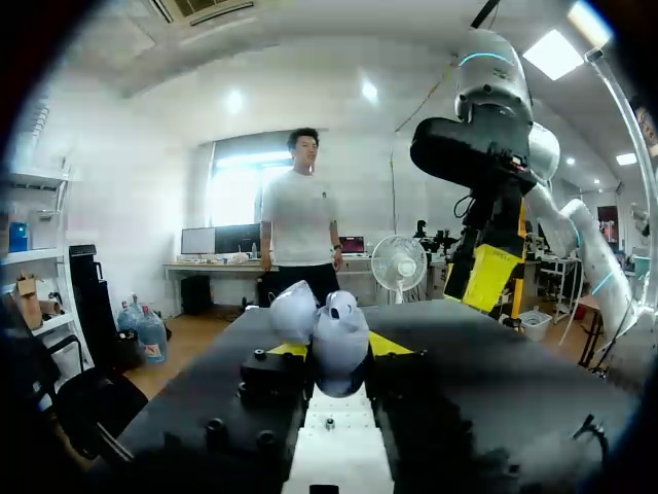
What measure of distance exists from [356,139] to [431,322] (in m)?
2.862

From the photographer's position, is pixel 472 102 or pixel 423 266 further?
pixel 423 266

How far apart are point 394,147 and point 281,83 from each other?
1778mm

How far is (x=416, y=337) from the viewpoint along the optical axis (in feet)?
1.374

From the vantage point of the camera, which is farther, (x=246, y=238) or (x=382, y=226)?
(x=382, y=226)

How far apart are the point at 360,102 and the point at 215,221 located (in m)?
2.581

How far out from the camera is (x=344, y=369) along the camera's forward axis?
0.293 feet

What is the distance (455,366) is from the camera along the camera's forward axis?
0.932ft

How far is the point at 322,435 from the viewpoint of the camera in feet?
0.551

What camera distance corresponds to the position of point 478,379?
9.29 inches

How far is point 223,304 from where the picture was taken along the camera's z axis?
278.0 cm

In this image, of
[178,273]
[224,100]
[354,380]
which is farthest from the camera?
[178,273]

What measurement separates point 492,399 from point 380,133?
3264 mm

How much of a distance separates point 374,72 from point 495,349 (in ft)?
7.599

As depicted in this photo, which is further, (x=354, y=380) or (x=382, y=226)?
(x=382, y=226)

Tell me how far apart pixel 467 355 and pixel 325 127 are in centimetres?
303.2

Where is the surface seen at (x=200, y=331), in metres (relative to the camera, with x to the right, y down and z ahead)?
(-1.494, 0.868, 1.890)

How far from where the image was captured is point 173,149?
80.91 inches

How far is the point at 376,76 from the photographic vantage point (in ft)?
5.331

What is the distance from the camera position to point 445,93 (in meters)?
1.726

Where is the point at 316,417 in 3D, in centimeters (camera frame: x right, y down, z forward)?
(-2.6, 19.3, 19.8)

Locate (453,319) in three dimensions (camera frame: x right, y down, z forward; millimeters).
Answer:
(300, 176, 489)

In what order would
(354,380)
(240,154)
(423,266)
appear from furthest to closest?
(240,154) → (423,266) → (354,380)
